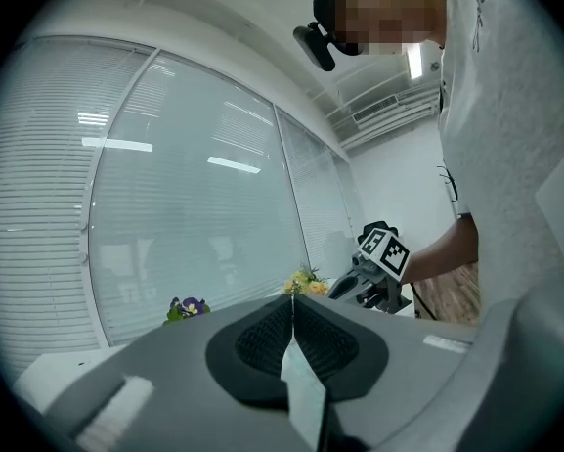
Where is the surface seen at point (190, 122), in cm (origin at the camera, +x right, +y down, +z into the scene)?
(-47.8, -51.4, 59.0)

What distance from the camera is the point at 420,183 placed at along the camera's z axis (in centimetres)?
193.9

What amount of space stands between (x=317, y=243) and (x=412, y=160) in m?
2.72

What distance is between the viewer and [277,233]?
2.821ft

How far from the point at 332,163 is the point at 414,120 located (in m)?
2.34

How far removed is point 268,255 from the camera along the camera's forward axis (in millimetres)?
779

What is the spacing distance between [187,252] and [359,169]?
322.4 centimetres

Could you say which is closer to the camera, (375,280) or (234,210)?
(375,280)

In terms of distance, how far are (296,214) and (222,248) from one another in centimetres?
58.3

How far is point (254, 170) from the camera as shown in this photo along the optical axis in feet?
2.76

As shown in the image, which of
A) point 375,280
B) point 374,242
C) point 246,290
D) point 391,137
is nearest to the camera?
point 375,280

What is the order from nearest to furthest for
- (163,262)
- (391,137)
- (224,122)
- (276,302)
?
(276,302)
(163,262)
(224,122)
(391,137)

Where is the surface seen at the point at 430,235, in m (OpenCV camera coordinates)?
(2.590, 0.193, 1.842)

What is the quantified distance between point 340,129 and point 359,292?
11.371 feet

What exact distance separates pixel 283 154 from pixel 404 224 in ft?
8.26

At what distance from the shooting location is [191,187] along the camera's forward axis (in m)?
0.56

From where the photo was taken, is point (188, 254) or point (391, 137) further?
point (391, 137)

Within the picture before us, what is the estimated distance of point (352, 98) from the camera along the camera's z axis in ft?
6.61

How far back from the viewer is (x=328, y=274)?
3.764ft

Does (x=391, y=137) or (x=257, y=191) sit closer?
(x=257, y=191)

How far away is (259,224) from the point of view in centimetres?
78.4

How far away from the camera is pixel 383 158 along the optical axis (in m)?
2.38

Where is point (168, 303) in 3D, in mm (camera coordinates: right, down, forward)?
(-398, 271, 417)
